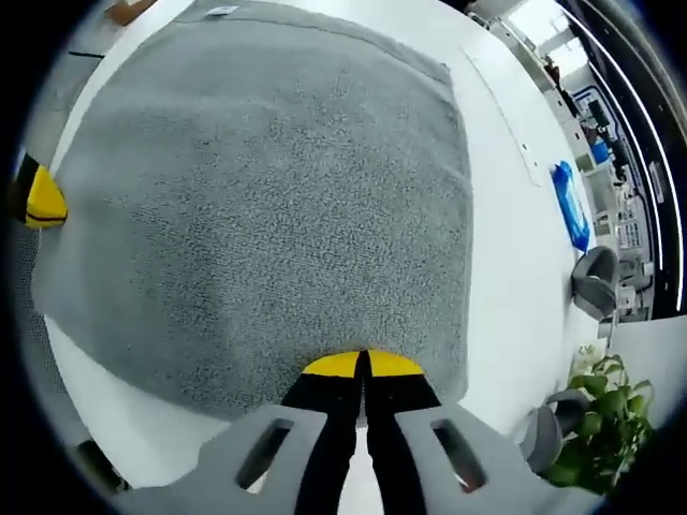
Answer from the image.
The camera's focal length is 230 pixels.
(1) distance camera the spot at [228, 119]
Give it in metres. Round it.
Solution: 0.11 metres
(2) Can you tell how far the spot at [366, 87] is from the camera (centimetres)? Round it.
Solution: 15 centimetres
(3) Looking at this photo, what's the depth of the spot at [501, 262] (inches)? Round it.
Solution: 7 inches
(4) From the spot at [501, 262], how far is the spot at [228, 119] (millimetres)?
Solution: 243 millimetres
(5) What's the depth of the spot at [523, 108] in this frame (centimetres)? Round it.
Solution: 30 centimetres
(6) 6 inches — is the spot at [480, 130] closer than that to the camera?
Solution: No
